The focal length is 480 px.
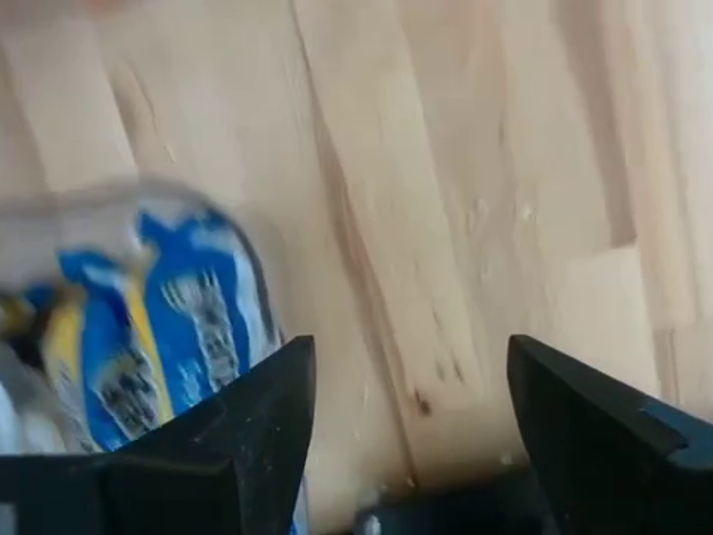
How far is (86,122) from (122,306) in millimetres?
89

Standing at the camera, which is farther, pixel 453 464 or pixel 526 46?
pixel 453 464

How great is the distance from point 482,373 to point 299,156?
0.471 ft

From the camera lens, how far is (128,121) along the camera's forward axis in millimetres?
228

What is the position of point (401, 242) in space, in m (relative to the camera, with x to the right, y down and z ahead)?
(0.023, -0.012, 0.238)

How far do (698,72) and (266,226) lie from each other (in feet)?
0.726

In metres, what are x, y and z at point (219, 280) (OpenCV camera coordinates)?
(-0.066, 0.006, 0.236)

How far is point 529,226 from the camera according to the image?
23.7cm

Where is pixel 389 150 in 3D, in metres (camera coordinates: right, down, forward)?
(0.016, -0.056, 0.231)

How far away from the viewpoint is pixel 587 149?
0.757 ft

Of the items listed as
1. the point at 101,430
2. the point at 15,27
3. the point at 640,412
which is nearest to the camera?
the point at 640,412

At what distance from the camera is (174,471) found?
0.043 meters

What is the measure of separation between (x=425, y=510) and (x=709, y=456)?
0.219 meters

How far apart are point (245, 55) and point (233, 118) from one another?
0.029 metres

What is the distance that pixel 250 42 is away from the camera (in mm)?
223

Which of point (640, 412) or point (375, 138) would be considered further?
point (375, 138)

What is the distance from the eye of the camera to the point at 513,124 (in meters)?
0.229

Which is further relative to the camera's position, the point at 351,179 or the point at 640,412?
the point at 351,179

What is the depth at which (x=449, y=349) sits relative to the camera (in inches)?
9.73

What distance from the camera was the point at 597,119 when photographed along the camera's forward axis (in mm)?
228

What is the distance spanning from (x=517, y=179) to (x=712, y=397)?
0.162m

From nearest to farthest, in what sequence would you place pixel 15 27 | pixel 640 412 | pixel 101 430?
pixel 640 412
pixel 15 27
pixel 101 430

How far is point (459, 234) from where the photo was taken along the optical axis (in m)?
0.237
